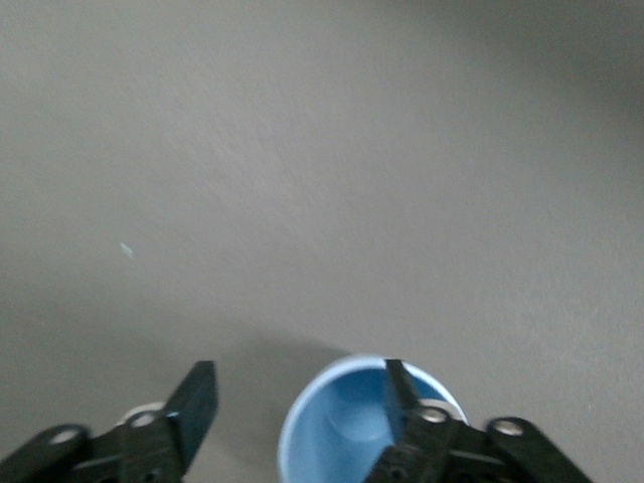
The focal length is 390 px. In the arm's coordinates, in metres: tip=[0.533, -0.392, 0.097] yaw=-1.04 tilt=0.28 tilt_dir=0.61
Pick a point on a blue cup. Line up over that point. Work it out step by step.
Blue cup: pixel (342, 434)
Spot straight below the gripper: (314, 366)
Offset right in the image ≈ 0.018 m
Offset up in the image ≈ -0.038 m
Image right, in the arm's axes = (cos(yaw), sin(yaw)) = (cos(-1.04), sin(-1.04)) = (0.506, -0.862)
Image up, in the arm's axes = (-sin(yaw), cos(yaw)) = (0.862, 0.506)
Move = offset right × image right + offset up × image up = 0.018 × (0.506, -0.862) + (-0.038) × (0.862, 0.506) = (-0.024, -0.035) m
Goal = tip + move = (0.533, -0.392) + (-0.024, -0.035) = (0.509, -0.427) m
Length of the move = √((-0.024)² + (-0.035)²) = 0.042 m
Already lined up (within 0.02 m)? 0.042 ≥ 0.02, so no
